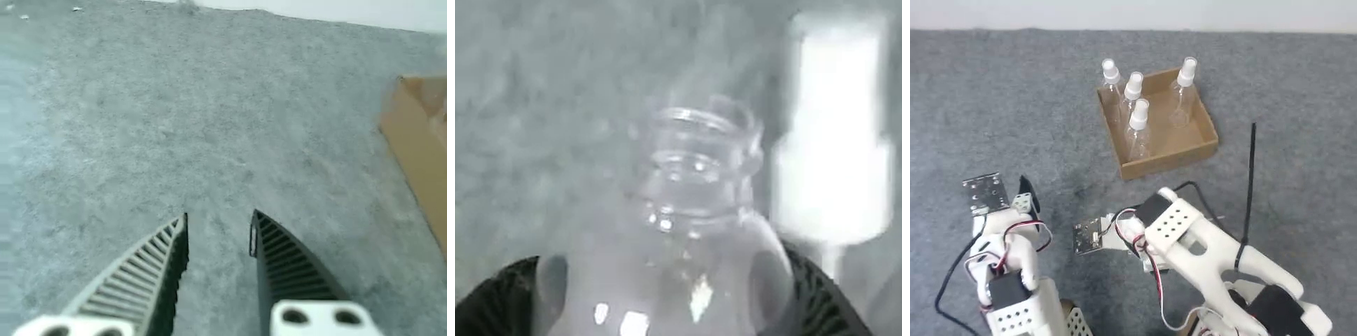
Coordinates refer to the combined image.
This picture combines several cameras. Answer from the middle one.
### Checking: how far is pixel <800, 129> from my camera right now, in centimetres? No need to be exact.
around 13 centimetres

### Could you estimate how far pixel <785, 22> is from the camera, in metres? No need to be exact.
around 0.12 metres

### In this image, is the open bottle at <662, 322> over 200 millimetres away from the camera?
nope

